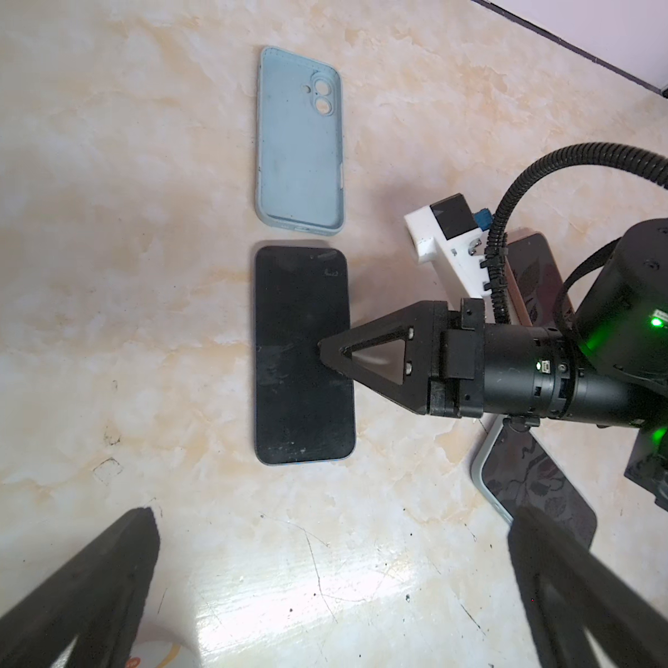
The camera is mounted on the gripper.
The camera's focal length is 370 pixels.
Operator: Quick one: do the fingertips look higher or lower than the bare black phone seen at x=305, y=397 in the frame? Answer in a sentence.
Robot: In the frame, the fingertips appear lower than the bare black phone seen at x=305, y=397.
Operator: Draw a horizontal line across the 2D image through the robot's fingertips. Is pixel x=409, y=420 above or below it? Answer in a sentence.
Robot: Pixel x=409, y=420 appears above the robot's fingertips in the 2D image.
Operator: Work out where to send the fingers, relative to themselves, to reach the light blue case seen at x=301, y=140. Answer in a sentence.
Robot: My fingers reach the light blue case once I move 2.1 cm to the left, 7.1 cm up and 28.6 cm forward.
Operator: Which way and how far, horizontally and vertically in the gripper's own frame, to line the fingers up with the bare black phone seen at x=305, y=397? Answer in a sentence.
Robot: The alignment correction needed for the bare black phone seen at x=305, y=397 in gripper coordinates is 1.6 cm to the left and 8.1 cm down.
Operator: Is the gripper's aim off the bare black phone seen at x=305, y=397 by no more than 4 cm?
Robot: no
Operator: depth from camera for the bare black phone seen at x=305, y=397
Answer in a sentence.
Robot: The depth of the bare black phone seen at x=305, y=397 is 26.9 cm.
